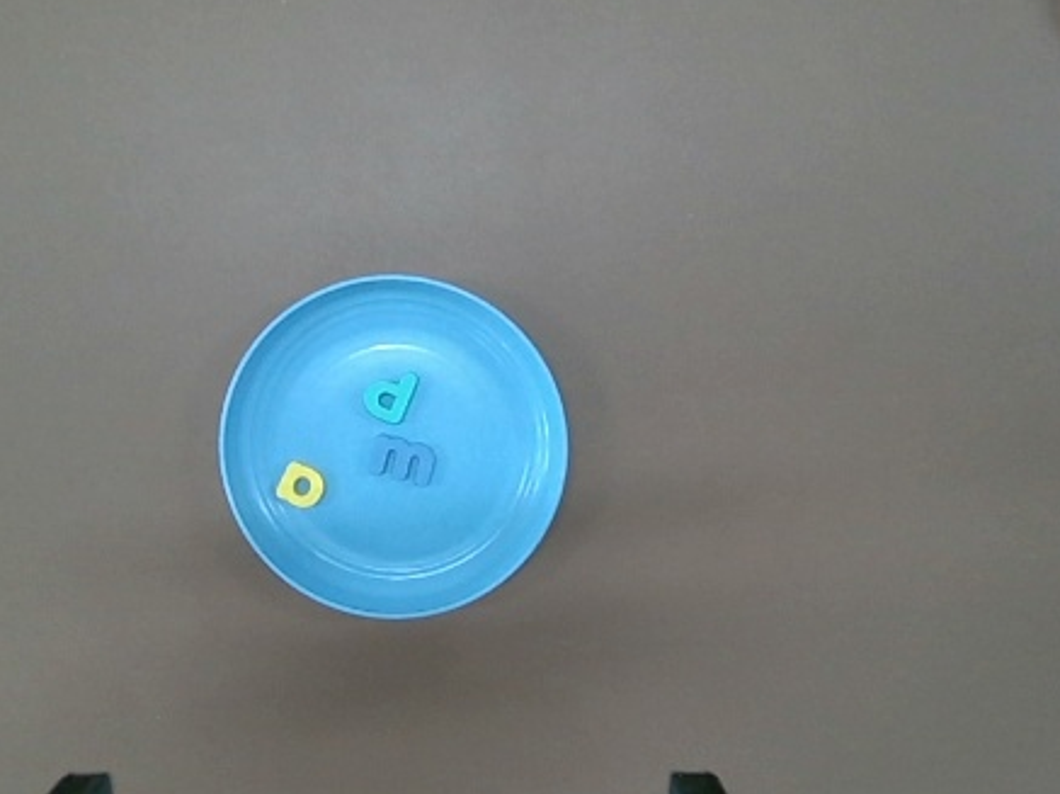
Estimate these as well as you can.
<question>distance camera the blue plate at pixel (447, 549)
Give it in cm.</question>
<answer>56</answer>
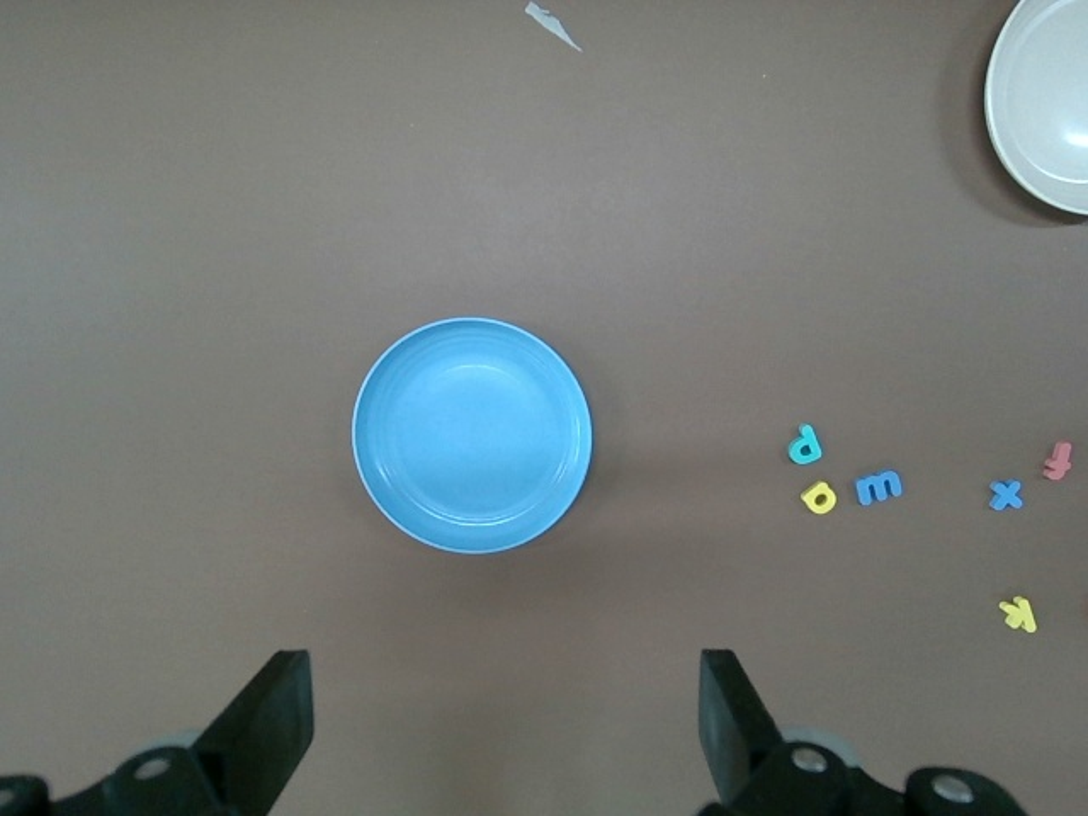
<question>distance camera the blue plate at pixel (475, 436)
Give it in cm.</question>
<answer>56</answer>
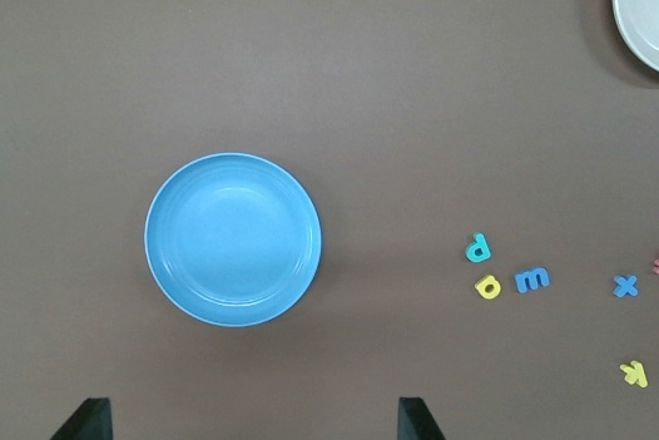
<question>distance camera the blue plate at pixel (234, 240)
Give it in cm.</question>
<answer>56</answer>
